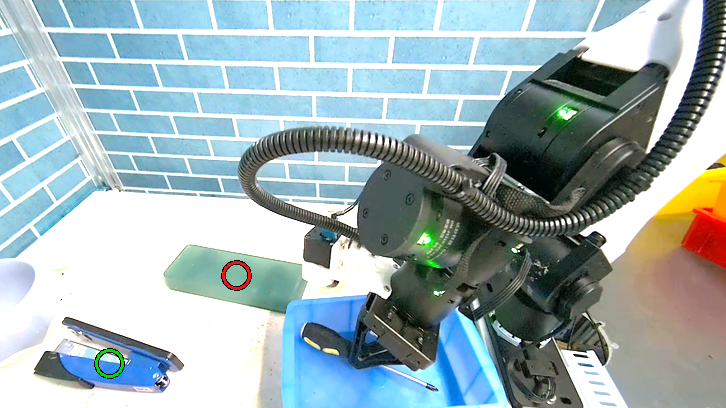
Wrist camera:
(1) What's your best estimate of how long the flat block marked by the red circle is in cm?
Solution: 19.8 centimeters
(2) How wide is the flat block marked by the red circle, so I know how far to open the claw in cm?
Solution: 7.1 centimeters
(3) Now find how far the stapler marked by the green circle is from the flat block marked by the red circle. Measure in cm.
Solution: 16.5 centimeters
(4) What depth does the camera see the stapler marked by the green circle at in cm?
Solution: 32.8 centimeters
